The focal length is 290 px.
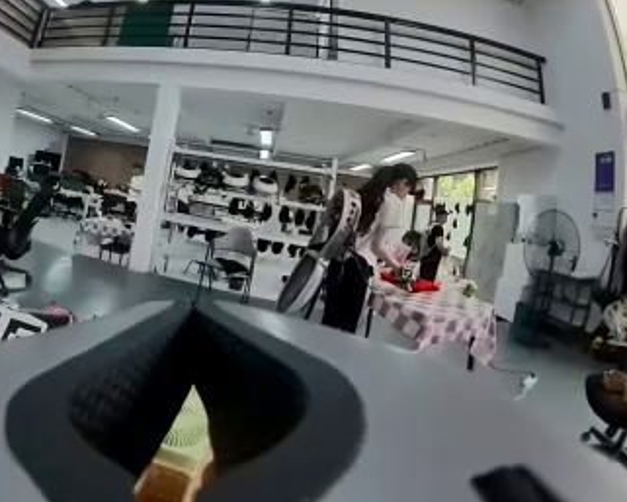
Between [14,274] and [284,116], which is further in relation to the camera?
[284,116]

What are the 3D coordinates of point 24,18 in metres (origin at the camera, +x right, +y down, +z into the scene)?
(-3.963, -3.199, 1.914)

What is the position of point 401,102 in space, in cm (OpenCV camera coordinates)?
(111.2, -162.4, 327.7)

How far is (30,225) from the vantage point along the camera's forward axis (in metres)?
1.733

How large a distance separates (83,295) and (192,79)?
268.2 cm

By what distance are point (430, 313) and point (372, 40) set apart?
3.359 meters

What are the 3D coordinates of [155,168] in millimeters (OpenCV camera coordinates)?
(-1802, -901, 2986)

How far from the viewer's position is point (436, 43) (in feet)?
11.274

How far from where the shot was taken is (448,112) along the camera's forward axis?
134.00 inches

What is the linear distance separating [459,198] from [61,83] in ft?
24.172

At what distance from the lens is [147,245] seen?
316.2 centimetres

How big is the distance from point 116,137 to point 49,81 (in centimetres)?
409.6

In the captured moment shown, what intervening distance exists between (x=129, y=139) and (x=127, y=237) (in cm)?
469.3

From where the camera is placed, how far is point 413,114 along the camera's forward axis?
335.2cm

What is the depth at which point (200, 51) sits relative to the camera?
268.4cm

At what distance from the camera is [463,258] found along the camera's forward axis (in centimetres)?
574.6

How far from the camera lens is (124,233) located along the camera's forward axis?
319.8 centimetres

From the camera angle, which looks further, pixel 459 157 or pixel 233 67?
pixel 459 157

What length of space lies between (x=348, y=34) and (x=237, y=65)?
160.5cm

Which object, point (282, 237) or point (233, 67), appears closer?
point (233, 67)

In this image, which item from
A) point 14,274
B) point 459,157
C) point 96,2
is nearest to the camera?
point 14,274

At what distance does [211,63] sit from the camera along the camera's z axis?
2753 mm

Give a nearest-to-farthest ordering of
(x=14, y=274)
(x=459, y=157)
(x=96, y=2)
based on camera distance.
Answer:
(x=14, y=274) → (x=96, y=2) → (x=459, y=157)
